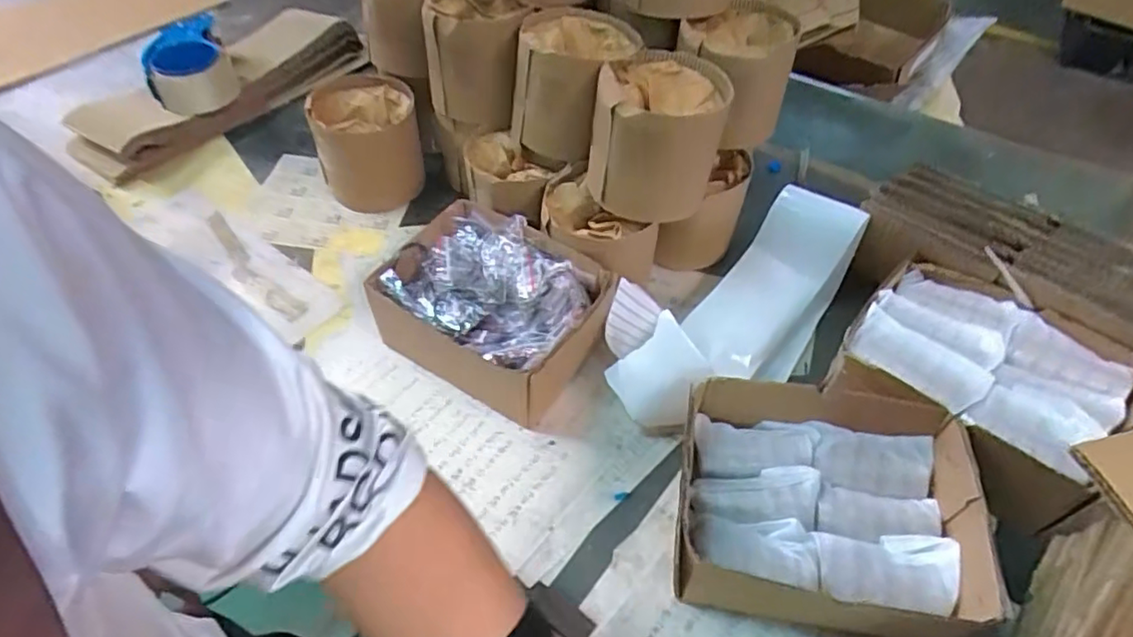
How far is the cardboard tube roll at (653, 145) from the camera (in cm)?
59.9
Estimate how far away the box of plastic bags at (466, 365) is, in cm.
60.2
